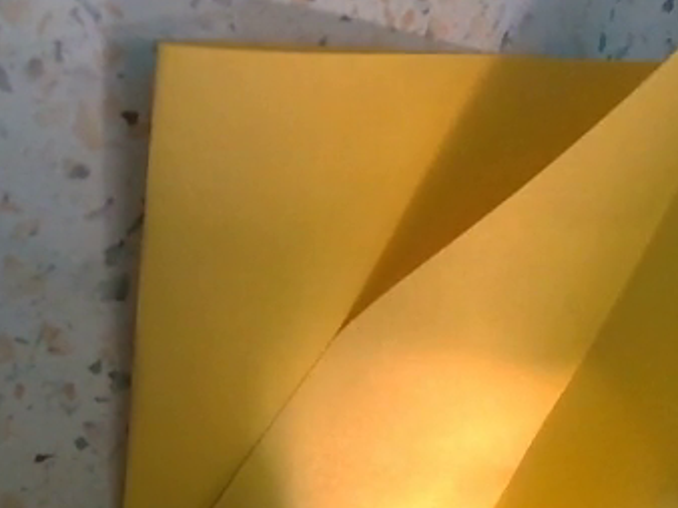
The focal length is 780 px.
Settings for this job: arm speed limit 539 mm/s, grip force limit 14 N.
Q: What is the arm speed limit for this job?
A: The arm speed limit is 539 mm/s.
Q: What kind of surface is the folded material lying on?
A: A pale, speckled, terrazzo-like surface
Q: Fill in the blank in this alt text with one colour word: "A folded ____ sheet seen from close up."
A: Yellow
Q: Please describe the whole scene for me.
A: A yellow sheet of material, which could be paper or cloth, lies on a pale speckled surface. Part of it is folded over diagonally, with a shadow under the raised fold. A bright patch of light falls on the fold near the bottom of the picture.
Q: what is distance of the point located at [438, 416] to the camera
(Unit: mm) Number only.
A: 100
